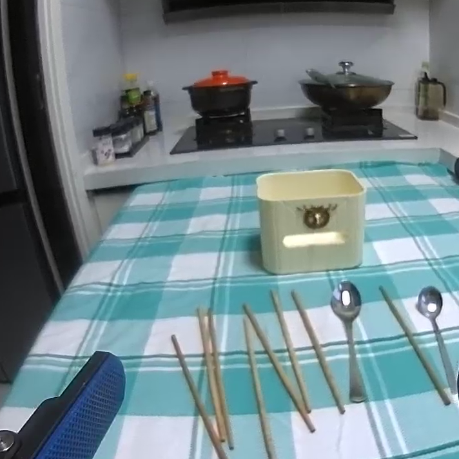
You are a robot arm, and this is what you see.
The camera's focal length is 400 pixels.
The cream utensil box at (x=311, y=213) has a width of 0.154 m.
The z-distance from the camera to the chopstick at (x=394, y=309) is 0.522 m.
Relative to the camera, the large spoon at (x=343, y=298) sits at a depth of 0.523 m.
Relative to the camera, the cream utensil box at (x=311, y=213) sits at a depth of 0.573 m.
